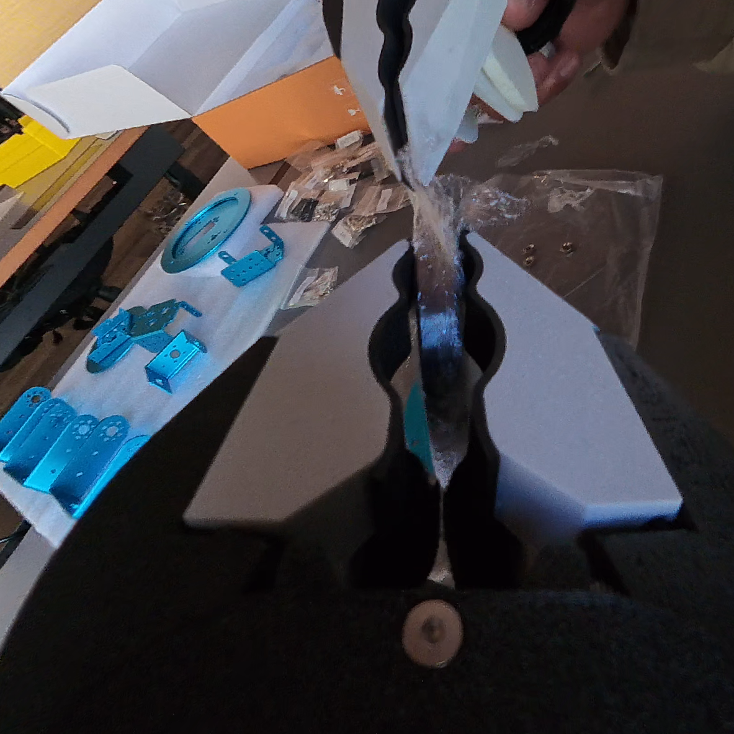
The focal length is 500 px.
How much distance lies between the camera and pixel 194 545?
0.229 feet

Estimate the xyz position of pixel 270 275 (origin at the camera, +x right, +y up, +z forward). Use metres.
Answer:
(-0.082, 0.090, 0.461)

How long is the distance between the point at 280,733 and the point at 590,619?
0.100 feet

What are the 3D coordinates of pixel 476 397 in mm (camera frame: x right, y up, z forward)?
(19, -4, 83)

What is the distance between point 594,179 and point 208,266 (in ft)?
1.22

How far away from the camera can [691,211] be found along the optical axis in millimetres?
238

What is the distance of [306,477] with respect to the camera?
0.245ft

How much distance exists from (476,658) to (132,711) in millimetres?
31

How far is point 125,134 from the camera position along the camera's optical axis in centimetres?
115.5

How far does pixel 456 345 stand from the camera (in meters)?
0.12

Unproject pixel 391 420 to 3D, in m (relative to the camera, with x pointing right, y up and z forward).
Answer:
(0.005, -0.007, 0.080)

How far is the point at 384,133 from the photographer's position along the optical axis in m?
0.14

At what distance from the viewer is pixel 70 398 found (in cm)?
56.1

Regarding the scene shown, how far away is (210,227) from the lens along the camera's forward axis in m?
0.55

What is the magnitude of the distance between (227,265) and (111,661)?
1.566 feet

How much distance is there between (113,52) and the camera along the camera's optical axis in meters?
0.78
